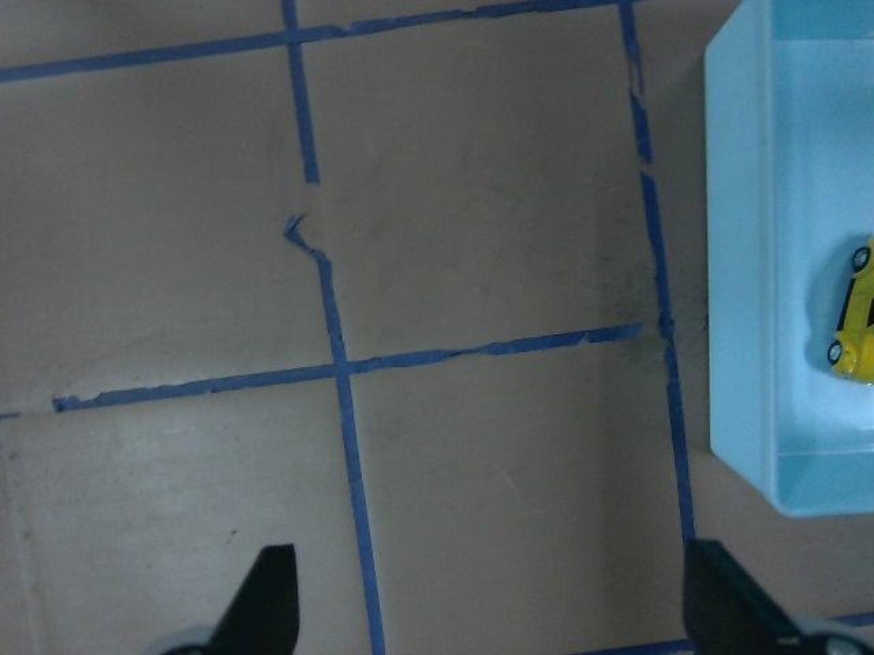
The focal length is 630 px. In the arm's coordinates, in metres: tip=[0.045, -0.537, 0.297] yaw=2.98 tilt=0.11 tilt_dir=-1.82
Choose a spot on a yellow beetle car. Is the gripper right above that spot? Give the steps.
Yellow beetle car: pixel (851, 351)
Going straight down, the gripper lands at: (454, 414)
Error right in the image ≈ 0.276 m
Error up in the image ≈ 0.042 m
Image right, in the arm's axes = (cos(yaw), sin(yaw)) = (cos(2.98), sin(2.98)) = (-0.987, 0.161)
Image up, in the arm's axes = (-sin(yaw), cos(yaw)) = (-0.161, -0.987)
Move = error right × image right + error up × image up = 0.276 × (-0.987, 0.161) + 0.042 × (-0.161, -0.987) = (-0.279, 0.003) m
Goal = tip + move = (0.045, -0.537) + (-0.279, 0.003) = (-0.234, -0.534) m
Length of the move = √((-0.279)² + 0.003²) = 0.279 m
Lined up (within 0.02 m)? 0.279 ≥ 0.02, so no
